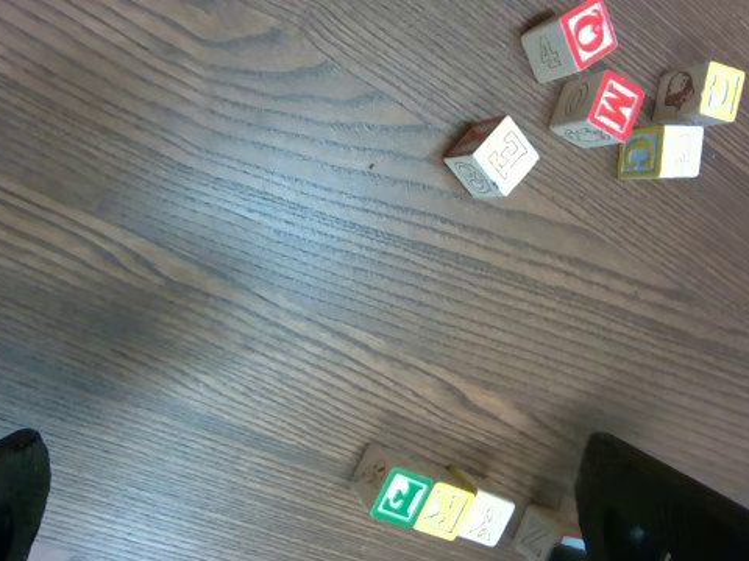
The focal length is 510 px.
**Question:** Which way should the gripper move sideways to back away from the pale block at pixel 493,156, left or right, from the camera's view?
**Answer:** Left.

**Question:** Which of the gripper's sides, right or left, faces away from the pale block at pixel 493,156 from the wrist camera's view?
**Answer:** Left.

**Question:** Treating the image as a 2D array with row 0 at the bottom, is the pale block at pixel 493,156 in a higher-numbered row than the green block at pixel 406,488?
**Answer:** Yes.

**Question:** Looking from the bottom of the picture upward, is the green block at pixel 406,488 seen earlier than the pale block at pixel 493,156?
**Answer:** Yes.

